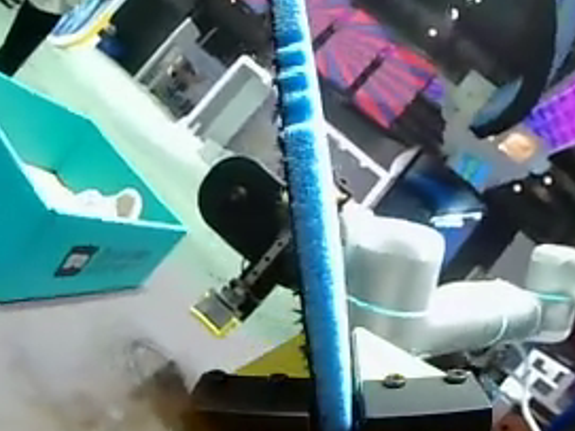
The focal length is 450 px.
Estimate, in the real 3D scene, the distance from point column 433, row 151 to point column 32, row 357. Roughly 6.90 metres.
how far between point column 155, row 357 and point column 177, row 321 About 0.15 metres.
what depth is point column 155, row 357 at Its depth is about 0.60 metres.
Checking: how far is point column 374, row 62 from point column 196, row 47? Looks like 2.99 metres.
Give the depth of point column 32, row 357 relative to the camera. Point column 32, row 357 sits about 0.40 metres away.
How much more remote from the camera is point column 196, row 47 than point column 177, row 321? Around 6.33 metres deeper.
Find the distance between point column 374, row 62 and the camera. Roughly 6.77 metres from the viewpoint.
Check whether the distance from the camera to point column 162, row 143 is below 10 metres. Yes.
